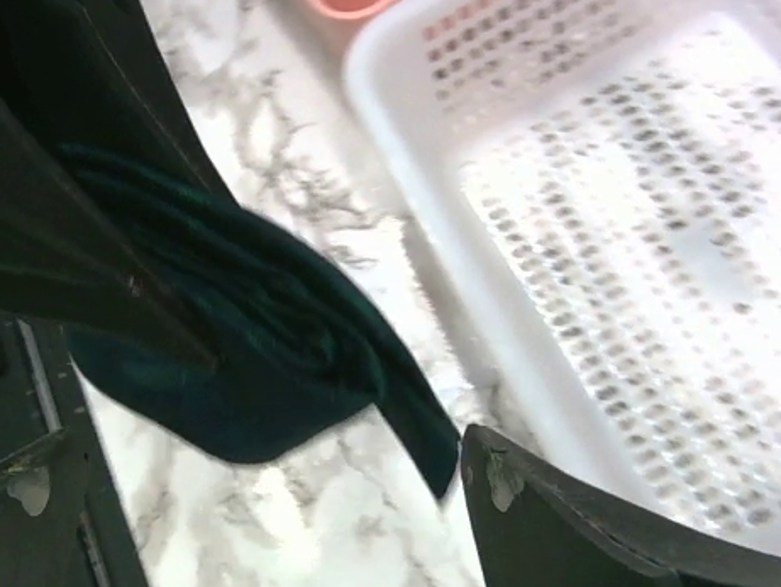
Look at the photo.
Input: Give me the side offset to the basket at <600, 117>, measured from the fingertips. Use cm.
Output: That's 19.3 cm right.
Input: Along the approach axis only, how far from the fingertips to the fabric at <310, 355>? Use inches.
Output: 0.8 in.
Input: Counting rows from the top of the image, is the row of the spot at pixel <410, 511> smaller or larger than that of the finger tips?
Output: The row number is larger for the spot at pixel <410, 511>.
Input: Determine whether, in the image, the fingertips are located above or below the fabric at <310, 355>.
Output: In the image, the fingertips are below the fabric at <310, 355>.
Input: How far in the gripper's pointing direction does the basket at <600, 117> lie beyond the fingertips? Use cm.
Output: Estimated 28.6 cm.
